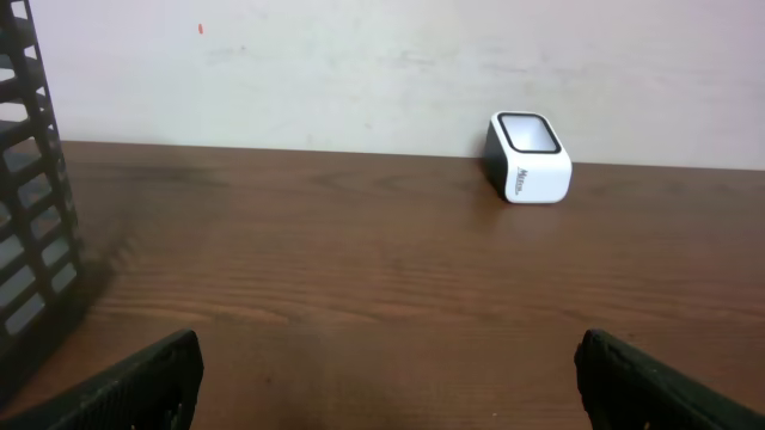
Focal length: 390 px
how far do I still have to push forward to be even with the white barcode scanner @ x=527, y=161
A rough figure will do. Tell me briefly.

Around 39 cm to go.

Based on this wrist cam shot, is the white barcode scanner @ x=527, y=161 left of where the TCP is now?

No.

